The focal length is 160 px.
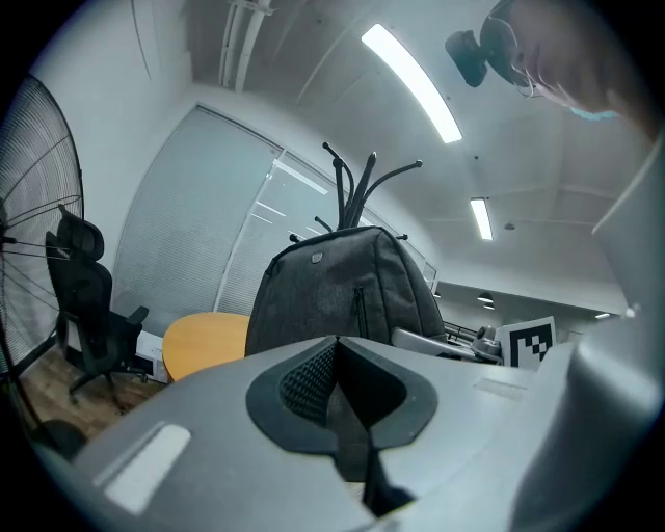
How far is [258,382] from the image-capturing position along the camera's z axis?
0.175 feet

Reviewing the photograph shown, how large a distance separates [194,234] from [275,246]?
0.73 meters

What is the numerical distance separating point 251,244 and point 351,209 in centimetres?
120.0

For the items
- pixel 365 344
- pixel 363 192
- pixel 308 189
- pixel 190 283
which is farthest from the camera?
pixel 308 189

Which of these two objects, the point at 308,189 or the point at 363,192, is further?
the point at 308,189

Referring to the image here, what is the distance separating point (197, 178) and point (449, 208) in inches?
137.46

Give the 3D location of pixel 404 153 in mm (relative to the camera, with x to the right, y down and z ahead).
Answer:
(963, -1532, 1805)

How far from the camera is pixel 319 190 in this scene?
163.2cm

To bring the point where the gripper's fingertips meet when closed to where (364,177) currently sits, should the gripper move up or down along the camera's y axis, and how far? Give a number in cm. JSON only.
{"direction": "up", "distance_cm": 32.4}

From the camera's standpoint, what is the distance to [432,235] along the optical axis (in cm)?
317.8

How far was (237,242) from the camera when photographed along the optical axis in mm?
1246

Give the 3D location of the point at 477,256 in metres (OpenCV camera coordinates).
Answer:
(3.509, -0.191, 3.092)

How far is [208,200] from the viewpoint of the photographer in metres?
1.06

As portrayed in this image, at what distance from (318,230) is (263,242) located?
599 millimetres

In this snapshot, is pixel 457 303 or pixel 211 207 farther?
pixel 457 303

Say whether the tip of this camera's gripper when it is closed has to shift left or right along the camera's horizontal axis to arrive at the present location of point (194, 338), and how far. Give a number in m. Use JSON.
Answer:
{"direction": "left", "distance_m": 0.692}

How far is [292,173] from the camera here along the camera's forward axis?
56.70 inches

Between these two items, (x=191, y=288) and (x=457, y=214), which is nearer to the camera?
(x=191, y=288)

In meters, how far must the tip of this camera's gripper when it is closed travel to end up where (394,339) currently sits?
0.10

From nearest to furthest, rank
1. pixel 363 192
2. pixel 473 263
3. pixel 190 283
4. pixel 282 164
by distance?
pixel 363 192
pixel 190 283
pixel 282 164
pixel 473 263

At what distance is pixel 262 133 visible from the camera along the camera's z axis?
46.45 inches

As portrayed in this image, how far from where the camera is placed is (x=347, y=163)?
175.7cm

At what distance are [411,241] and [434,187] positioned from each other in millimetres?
1052

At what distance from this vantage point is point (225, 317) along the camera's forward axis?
0.98 m

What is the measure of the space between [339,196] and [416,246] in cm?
305.6

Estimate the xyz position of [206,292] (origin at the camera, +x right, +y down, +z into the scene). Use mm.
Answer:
(-1118, 249, 1134)

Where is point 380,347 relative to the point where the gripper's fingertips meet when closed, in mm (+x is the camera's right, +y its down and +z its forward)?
(21, 0, -18)
